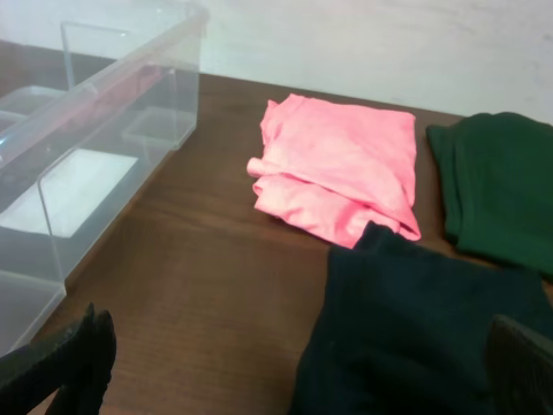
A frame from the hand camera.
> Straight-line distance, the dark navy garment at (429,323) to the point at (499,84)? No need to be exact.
approximately 459 mm
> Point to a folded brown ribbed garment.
can't see any folded brown ribbed garment
